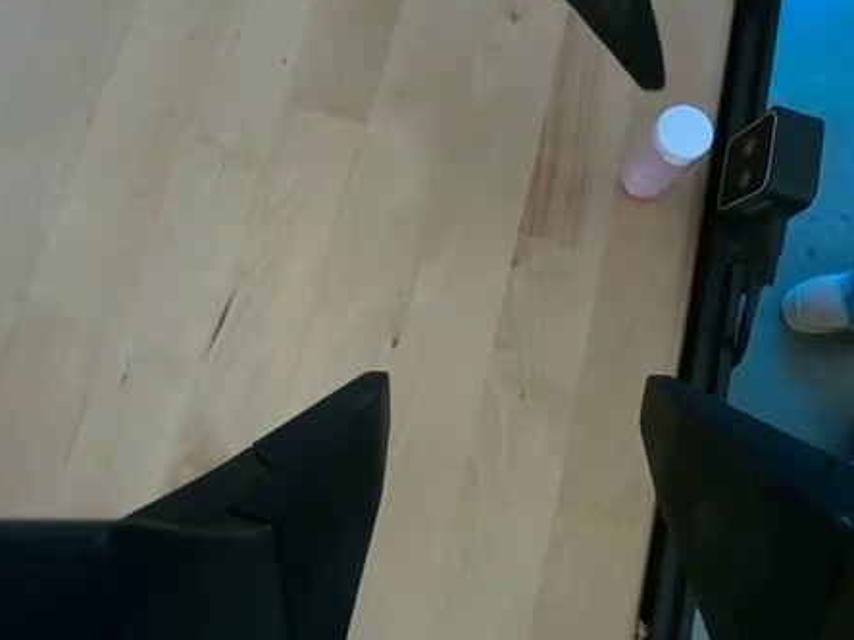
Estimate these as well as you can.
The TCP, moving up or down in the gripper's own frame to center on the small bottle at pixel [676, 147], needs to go 2.4 centimeters up.
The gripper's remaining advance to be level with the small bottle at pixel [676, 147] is 19.2 centimeters.
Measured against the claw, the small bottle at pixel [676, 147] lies right.
